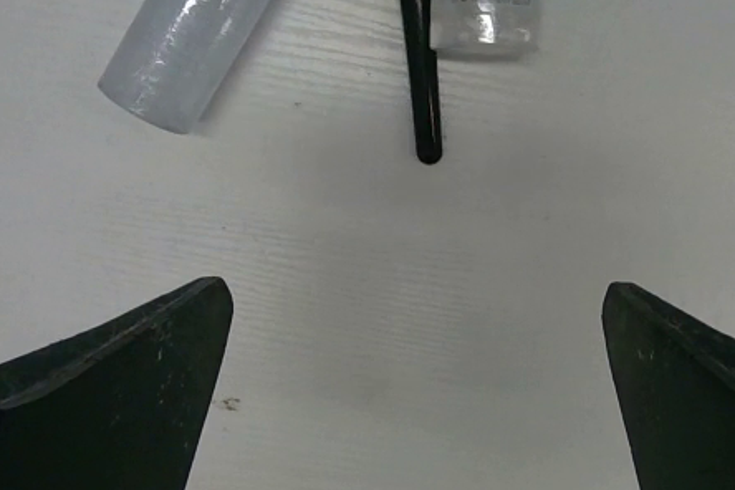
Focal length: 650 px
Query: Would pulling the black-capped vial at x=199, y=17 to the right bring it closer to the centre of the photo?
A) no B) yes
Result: B) yes
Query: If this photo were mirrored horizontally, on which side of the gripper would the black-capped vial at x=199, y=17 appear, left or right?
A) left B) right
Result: B) right
